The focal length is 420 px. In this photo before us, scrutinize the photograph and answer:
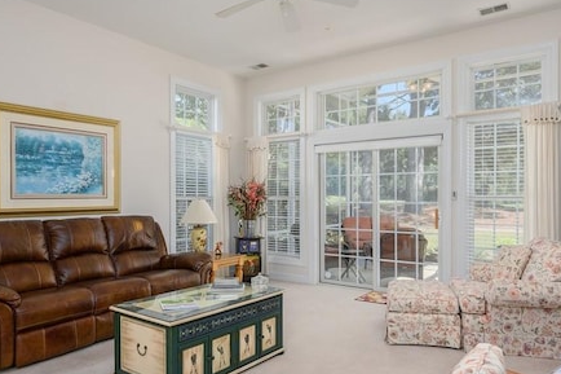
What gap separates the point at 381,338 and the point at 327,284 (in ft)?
7.62

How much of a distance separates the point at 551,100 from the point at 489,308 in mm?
2431

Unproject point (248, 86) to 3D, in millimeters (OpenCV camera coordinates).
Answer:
(-527, -1659, 6884)

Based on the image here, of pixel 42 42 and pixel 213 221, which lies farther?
pixel 213 221

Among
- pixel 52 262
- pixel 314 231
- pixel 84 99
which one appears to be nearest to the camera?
pixel 52 262

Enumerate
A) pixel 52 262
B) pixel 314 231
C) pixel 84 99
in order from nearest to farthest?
pixel 52 262
pixel 84 99
pixel 314 231

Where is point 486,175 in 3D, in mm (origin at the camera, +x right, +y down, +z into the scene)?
(2380, -130, 4855)

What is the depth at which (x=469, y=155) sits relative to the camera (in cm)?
496

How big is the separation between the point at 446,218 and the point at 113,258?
3.83 m

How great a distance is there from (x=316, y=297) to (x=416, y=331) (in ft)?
6.14

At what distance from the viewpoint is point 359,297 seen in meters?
5.28

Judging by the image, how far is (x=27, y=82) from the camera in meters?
4.16

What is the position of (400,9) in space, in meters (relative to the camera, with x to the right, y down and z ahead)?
(1.24, -1.84, 4.39)

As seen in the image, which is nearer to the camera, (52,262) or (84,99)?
(52,262)

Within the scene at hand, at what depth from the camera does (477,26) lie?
16.0ft

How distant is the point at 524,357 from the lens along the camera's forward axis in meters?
3.32

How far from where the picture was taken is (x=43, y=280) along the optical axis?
3.66 metres

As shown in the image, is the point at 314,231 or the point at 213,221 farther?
the point at 314,231

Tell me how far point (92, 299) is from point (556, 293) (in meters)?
3.70

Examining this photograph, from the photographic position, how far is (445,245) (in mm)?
5030

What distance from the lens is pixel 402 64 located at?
5.41 meters

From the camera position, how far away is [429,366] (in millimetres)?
3114

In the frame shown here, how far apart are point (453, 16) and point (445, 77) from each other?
737 millimetres
